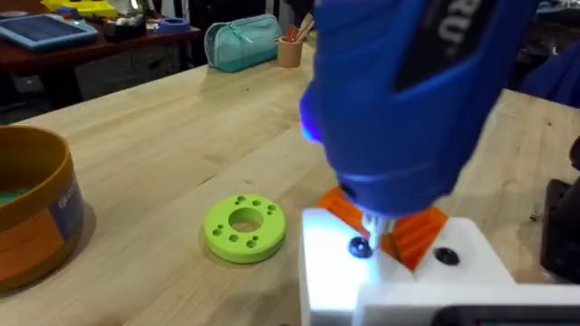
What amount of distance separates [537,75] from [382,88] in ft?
4.595

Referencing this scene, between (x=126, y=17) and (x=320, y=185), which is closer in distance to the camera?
(x=320, y=185)

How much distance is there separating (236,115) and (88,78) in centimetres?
227.2

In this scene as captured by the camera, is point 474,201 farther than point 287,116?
No

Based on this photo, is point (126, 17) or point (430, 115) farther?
point (126, 17)

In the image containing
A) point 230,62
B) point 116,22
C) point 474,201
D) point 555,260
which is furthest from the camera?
point 116,22

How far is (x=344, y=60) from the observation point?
8.9cm

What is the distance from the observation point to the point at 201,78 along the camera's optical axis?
2.343 ft

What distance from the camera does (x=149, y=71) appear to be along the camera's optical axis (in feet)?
8.190

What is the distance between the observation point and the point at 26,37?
1124mm

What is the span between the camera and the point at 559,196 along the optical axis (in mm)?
456

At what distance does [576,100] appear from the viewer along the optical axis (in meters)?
1.071

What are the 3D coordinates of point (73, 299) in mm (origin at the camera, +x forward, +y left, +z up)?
(292, 189, -118)

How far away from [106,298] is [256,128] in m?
0.340

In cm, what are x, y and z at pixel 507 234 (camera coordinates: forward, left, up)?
(40.5, -27.0, -8.3)

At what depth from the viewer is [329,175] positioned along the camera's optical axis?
47.2 centimetres

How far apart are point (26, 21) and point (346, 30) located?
164.1cm

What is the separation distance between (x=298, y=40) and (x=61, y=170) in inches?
24.98

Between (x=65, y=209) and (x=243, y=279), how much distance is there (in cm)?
17.8

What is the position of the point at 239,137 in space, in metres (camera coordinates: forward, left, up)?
(0.533, 0.077, 0.047)

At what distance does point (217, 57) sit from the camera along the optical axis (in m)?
0.737

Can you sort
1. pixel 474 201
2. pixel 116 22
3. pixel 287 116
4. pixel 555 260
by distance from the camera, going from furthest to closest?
pixel 116 22 → pixel 287 116 → pixel 474 201 → pixel 555 260

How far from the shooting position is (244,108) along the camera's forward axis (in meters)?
0.616
